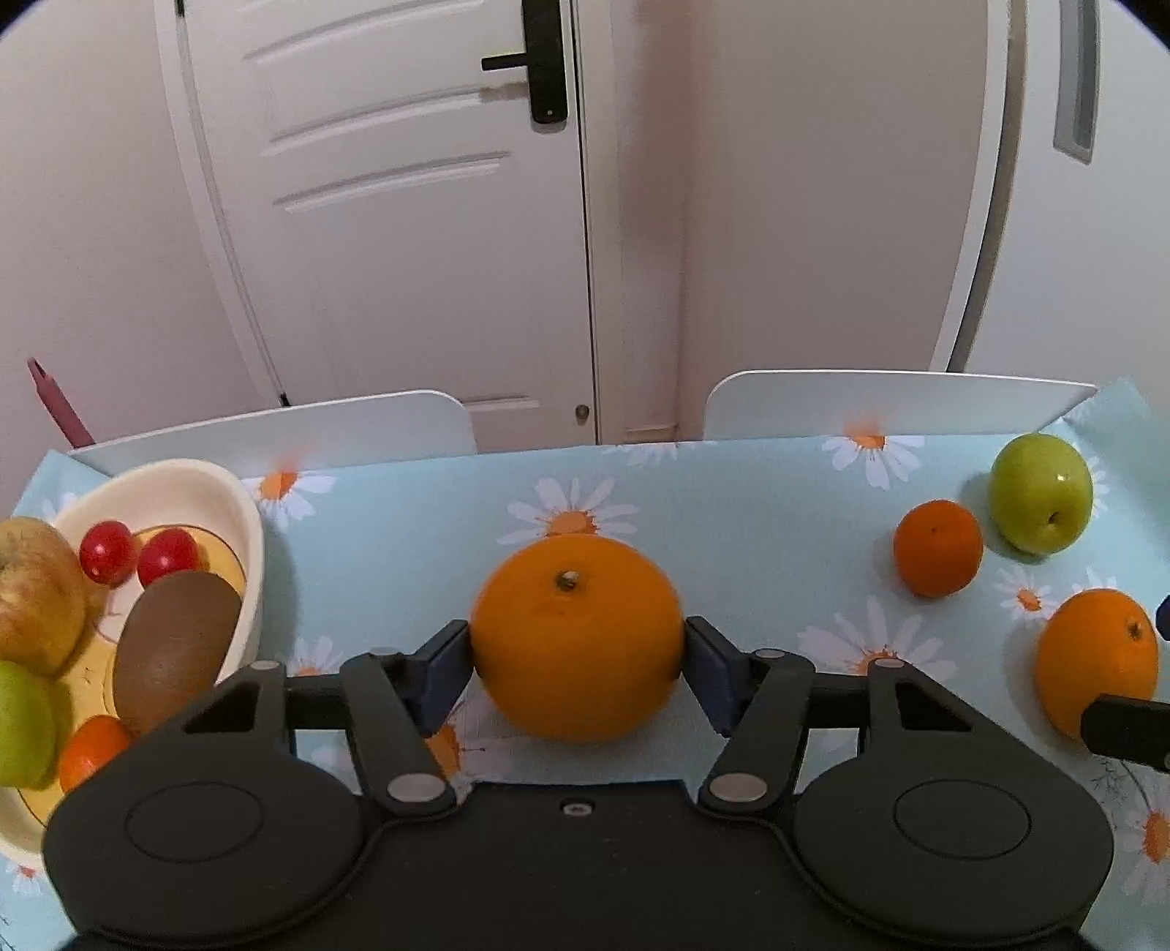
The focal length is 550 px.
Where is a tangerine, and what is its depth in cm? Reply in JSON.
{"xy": [578, 622], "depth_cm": 12.5}
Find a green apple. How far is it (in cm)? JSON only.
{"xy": [1042, 483], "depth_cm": 16.5}
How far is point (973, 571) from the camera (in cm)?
16.4
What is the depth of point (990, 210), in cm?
22.5
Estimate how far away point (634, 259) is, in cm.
102.6
